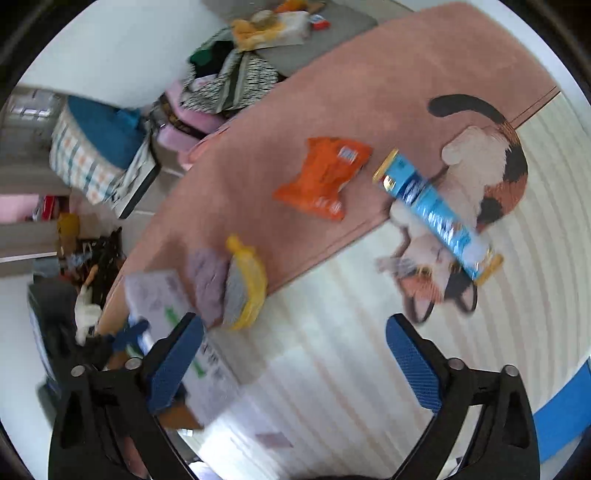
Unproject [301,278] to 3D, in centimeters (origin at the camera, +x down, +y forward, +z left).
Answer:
(3.7, 28.8, -1.2)

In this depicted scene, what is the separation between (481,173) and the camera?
0.630 ft

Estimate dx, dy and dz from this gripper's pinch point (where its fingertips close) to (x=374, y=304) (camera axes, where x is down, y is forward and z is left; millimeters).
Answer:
(29, 127, -97)

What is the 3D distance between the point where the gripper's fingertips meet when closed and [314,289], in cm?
15.7

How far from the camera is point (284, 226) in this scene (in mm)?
291

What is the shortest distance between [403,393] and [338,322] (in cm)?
14.8

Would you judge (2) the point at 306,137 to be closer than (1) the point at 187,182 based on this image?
Yes

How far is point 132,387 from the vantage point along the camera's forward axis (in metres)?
0.05

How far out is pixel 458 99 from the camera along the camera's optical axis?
7.39 inches

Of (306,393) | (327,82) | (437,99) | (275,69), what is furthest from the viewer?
(275,69)

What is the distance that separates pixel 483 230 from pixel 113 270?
2239 millimetres

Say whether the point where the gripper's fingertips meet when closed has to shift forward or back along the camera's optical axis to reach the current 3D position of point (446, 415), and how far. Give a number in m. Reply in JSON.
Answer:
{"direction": "back", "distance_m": 0.087}

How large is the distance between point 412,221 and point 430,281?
73 mm

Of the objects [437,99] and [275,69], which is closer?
[437,99]

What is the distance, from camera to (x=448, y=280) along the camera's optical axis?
0.22 m

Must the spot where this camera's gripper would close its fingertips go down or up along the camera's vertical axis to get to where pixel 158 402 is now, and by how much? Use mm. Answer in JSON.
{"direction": "down", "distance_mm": 20}

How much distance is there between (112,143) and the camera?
0.68 metres

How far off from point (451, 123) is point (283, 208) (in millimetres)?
251

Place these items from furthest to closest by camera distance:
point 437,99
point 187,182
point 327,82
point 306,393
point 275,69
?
point 275,69, point 187,182, point 306,393, point 327,82, point 437,99

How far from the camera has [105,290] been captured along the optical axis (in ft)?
4.76

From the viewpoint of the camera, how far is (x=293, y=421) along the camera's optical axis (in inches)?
12.24

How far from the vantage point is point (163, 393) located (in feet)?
0.21

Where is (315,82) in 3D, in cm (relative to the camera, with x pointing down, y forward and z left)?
(-23.7, 25.8, -3.3)

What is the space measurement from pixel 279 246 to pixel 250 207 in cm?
6.9

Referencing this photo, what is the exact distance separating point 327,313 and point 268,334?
9.7cm

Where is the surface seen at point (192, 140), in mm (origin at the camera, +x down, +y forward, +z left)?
(-451, 799, 415)

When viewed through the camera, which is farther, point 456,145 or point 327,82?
point 327,82
